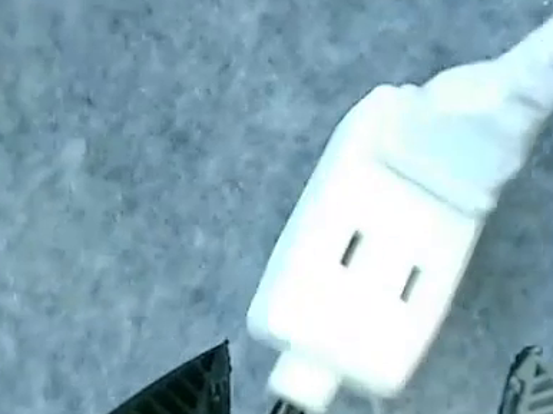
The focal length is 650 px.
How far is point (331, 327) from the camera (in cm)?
11.1
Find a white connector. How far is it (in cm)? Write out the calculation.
Pixel: (374, 248)
Opposite edges: (336, 127), (482, 226)
Span in the image = √((482 - 336)² + (226 - 127)²) = 176 px
Physical span ≈ 3.1 cm
Depth = focal length · physical span / span in the image = 650 · 3.1 / 176 = 11.4 cm
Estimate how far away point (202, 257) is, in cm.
13.9
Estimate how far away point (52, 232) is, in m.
0.14
